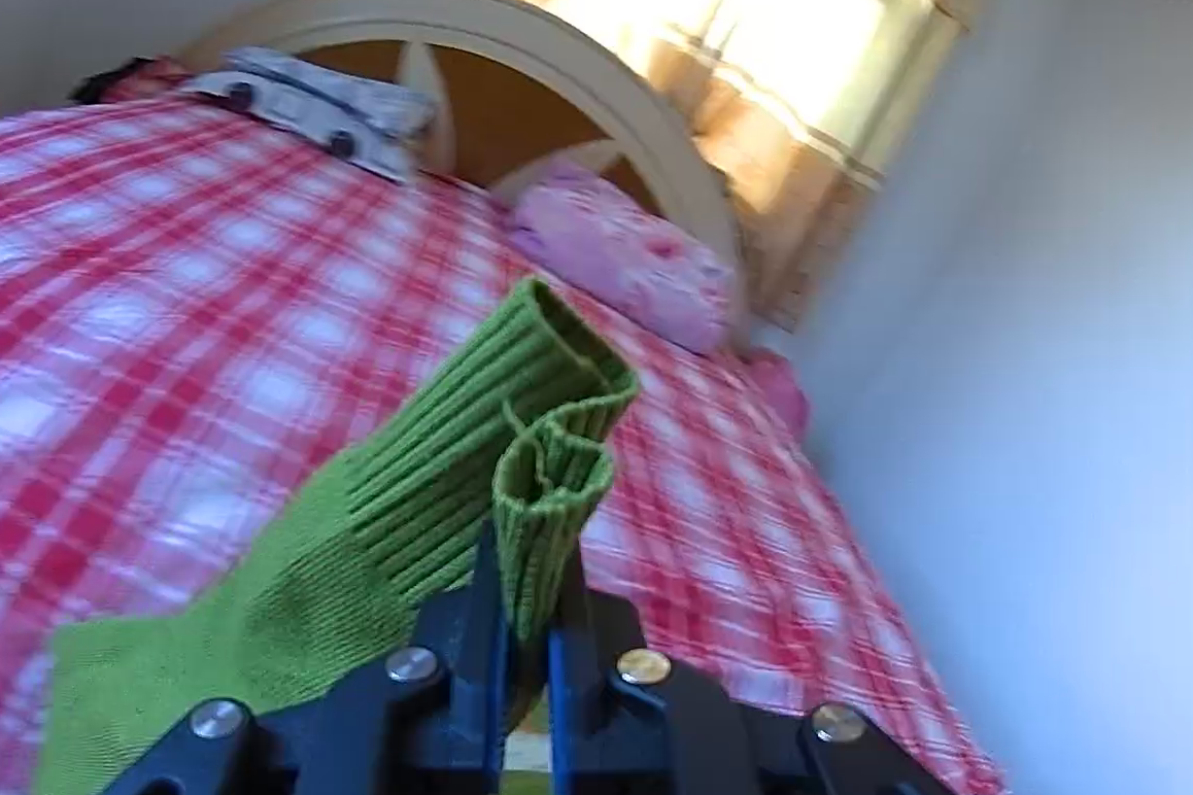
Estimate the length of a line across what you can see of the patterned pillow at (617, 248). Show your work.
Physical size ≈ 58.7 cm
Edge pixels: (521, 193), (730, 313)
Size in pixels = √((730 - 521)² + (313 - 193)²) = 241 px
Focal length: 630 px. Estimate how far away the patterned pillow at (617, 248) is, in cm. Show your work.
Depth = focal length · physical size / size in pixels = 630 · 58.7 / 241 = 153.4 cm
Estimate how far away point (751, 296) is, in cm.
192.8
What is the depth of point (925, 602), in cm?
152.5
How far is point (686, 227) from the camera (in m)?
1.770
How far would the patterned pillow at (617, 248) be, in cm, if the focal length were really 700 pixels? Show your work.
Depth = focal length · physical size / size in pixels = 700 · 58.7 / 241 = 170.5 cm
